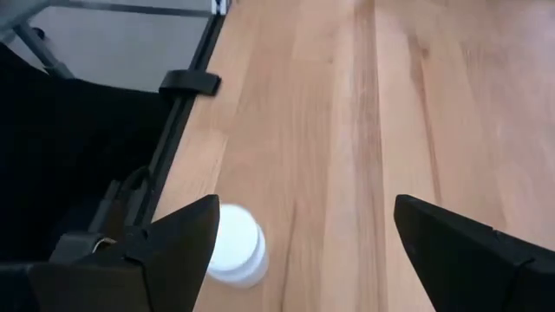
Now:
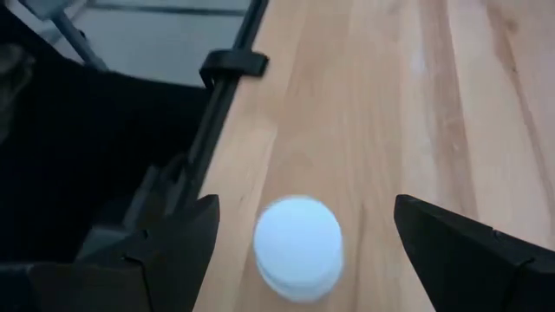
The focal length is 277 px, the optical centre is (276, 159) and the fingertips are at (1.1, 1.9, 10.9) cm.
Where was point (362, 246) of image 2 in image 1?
[292, 239]
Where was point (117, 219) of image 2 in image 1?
[82, 227]
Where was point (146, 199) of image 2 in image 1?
[110, 208]
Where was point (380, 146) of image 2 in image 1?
[312, 154]
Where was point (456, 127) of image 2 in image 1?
[374, 139]
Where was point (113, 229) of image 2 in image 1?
[80, 235]
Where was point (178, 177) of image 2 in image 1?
[139, 186]
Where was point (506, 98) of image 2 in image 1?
[414, 114]
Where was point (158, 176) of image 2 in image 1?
[119, 187]
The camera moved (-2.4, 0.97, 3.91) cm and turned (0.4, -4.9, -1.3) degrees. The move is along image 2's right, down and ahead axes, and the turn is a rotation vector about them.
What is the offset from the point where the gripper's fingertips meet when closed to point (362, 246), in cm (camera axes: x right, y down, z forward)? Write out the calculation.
In image 1: (292, 239)
Lens distortion: small
Corrected for the turn = (292, 239) rotated by (-0.4, 4.9, 1.3) degrees = (314, 242)
Disparity in x = 314 - 362 = -48 px
Pixels from centre = 314 - 276 = 38 px
Depth = (focal length × move right - pixels from centre × move ahead) / disparity = (277 × (-2.4) - 38 × 3.91) / (-48) = (-664.8 - 148.58) / (-48) = -813.38 / (-48) = 16.9 cm
Right of the camera = (x - centre x) × depth / focal length = (362 - 276) × 16.9 / 277 = 5.2 cm
Down from the camera = (y - centre y) × depth / focal length = (246 - 159) × 16.9 / 277 = 5.3 cm
From the fingertips = (right, down, depth) - fingertips = (5.2, 5.3, 16.9) - (1.1, 1.9, 10.9) = (4.1, 3.4, 6.0) cm
Would the fingertips close on that exact spot? no
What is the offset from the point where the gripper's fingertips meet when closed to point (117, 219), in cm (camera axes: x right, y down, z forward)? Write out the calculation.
In image 1: (82, 227)
Lens distortion: small
Corrected for the turn = (82, 227) rotated by (-0.4, 4.9, 1.3) degrees = (114, 221)
Disparity in x = 114 - 117 = -3 px, too small to triangulate
Depth by eye ≈ 15.2 cm
Right of the camera = (x - centre x) × depth / focal length = (117 - 276) × 15.2 / 277 = -8.7 cm
Down from the camera = (y - centre y) × depth / focal length = (219 - 159) × 15.2 / 277 = 3.3 cm
From the fingertips = (right, down, depth) - fingertips = (-8.7, 3.3, 15.2) - (1.1, 1.9, 10.9) = (-9.8, 1.4, 4.3) cm
Would the fingertips close on that exact spot? no
